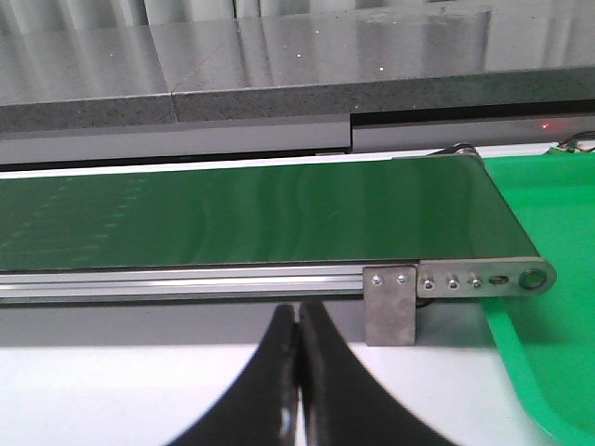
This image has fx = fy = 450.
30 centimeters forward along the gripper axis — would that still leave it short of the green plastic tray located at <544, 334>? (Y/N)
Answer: N.
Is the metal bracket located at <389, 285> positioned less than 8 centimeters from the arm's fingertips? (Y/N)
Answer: N.
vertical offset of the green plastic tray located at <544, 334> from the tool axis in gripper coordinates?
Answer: Down by 11.1 centimeters.
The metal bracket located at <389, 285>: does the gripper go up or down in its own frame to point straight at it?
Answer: Down.
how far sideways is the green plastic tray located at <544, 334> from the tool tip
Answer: Right by 16.3 centimeters.
